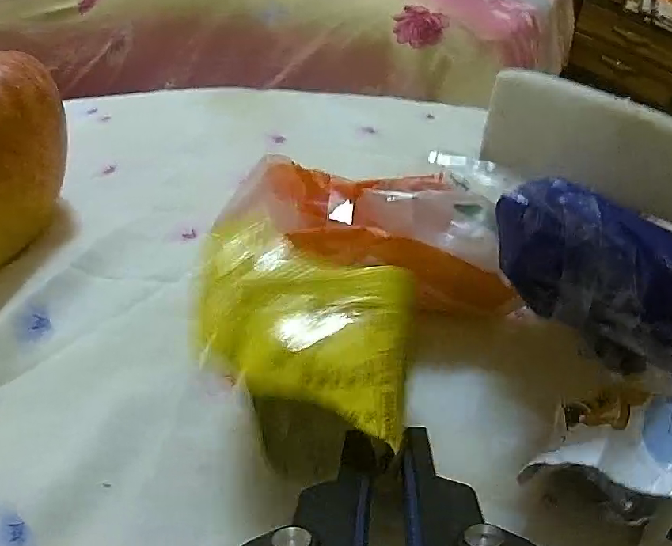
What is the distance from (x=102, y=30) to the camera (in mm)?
663

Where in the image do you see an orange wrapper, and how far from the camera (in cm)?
[409, 245], 14.1 cm

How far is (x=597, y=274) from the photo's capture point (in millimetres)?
91

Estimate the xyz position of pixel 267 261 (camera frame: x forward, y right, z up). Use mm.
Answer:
(125, -18, 3)

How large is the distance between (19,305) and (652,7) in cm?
250.3

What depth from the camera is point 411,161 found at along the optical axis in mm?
242

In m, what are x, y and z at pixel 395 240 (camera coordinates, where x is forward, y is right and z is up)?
(0.141, 0.017, 0.009)

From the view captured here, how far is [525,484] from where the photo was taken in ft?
0.40

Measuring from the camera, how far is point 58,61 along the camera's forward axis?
0.71 metres

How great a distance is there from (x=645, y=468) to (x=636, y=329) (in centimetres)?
3.4

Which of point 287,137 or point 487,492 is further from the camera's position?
point 287,137

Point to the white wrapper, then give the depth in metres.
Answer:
[639,459], 0.093 metres

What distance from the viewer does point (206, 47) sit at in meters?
0.61

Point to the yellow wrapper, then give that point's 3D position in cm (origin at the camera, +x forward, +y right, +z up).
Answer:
(310,332), at (10.9, -0.6, -1.3)

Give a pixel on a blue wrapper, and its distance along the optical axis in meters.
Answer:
(623, 285), 0.091 meters

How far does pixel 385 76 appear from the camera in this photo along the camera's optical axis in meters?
0.52

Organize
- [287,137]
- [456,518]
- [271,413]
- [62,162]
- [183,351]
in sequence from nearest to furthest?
[456,518], [271,413], [183,351], [62,162], [287,137]

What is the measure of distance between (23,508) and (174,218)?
0.13 meters

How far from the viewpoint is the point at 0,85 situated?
14.0 cm

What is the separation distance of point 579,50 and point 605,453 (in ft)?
7.40

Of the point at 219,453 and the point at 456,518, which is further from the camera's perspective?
the point at 219,453
